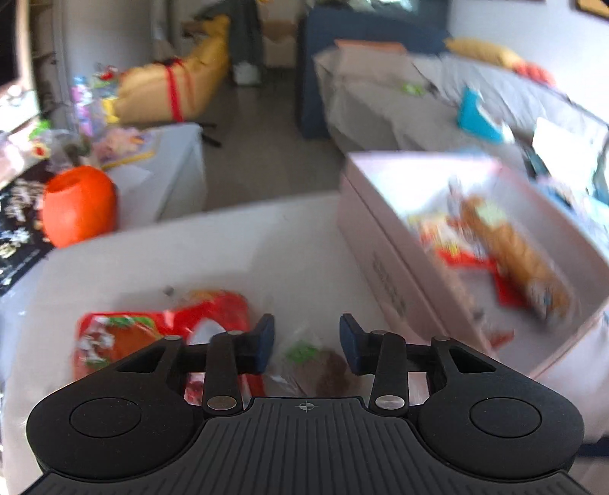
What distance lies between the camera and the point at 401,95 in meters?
1.082

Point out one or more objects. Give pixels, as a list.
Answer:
- red snack bag (160, 331)
- clear-wrapped brown lollipop snack (324, 366)

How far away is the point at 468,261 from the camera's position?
0.669ft

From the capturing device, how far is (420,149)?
72.6 cm

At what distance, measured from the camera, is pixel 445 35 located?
4.164 ft

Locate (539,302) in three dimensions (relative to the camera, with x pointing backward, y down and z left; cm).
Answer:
(-15.4, 3.7, -17.2)

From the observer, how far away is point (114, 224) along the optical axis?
1.303 ft

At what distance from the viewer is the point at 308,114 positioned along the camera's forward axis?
165.2 cm

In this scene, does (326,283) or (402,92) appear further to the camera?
(402,92)

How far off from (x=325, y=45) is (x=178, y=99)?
2.915ft

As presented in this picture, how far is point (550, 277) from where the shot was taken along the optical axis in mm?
160

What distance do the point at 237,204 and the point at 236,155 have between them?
547 millimetres

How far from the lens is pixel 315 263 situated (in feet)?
0.725

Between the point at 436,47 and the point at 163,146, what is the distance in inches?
66.73

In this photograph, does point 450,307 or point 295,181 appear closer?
point 450,307

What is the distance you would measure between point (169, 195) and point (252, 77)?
11.136 ft

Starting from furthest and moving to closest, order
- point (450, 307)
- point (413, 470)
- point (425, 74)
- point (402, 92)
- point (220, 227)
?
point (425, 74) → point (402, 92) → point (220, 227) → point (450, 307) → point (413, 470)

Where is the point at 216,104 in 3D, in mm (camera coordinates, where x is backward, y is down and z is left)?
(-2566, -1519, 916)
